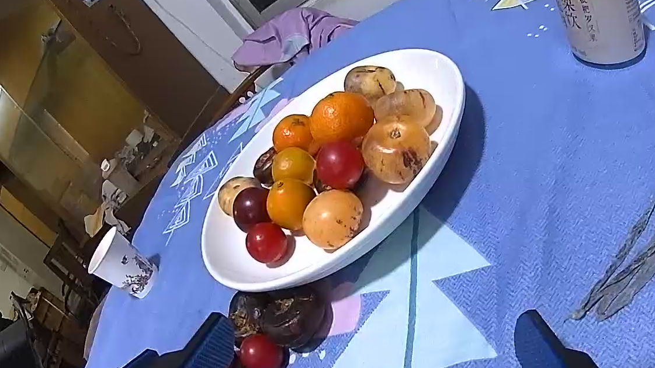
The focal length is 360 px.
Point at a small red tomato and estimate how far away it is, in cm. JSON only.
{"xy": [339, 163], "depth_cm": 21.8}
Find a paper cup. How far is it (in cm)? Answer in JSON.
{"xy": [118, 263], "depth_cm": 36.2}
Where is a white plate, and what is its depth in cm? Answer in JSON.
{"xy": [417, 68], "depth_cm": 29.7}
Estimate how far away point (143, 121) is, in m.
1.356
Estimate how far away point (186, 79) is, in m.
1.244
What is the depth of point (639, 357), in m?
0.108
